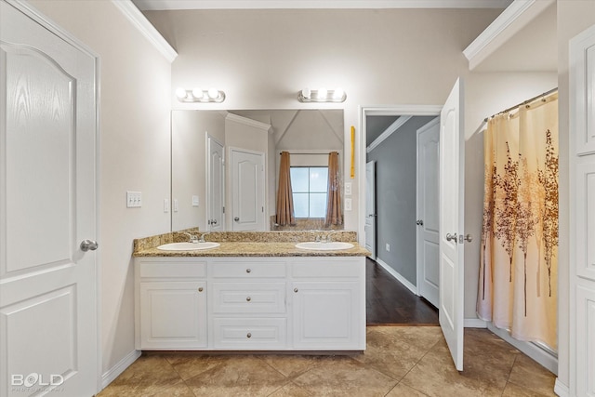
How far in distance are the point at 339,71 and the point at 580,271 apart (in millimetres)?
2157

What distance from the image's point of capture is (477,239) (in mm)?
2641

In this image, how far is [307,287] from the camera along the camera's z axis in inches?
83.0

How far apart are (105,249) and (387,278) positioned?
3.68 meters

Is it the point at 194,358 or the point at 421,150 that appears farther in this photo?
the point at 421,150

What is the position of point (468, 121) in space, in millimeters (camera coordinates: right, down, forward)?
(1499, -678, 2617)

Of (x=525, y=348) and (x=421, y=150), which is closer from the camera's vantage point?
(x=525, y=348)

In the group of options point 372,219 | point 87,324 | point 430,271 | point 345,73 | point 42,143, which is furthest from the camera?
point 372,219

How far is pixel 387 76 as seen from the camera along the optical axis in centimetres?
262

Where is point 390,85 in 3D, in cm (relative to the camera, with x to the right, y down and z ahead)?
(82, -100, 262)

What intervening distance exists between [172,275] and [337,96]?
1943mm

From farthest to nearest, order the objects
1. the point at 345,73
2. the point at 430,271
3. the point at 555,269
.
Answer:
1. the point at 430,271
2. the point at 345,73
3. the point at 555,269

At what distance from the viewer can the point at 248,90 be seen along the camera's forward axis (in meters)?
2.66

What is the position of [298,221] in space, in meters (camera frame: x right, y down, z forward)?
(0.01, 0.21, 2.63)

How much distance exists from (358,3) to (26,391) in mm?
3306

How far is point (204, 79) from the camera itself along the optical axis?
2.66 meters

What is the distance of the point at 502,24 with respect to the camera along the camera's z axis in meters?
2.09

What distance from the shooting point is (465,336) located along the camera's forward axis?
2512 mm

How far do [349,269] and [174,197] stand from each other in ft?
5.26

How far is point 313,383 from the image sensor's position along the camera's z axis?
1.84 m

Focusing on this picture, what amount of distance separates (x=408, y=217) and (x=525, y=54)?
7.19 ft

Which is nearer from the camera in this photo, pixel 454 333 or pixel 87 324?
pixel 87 324

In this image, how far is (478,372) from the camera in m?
1.98
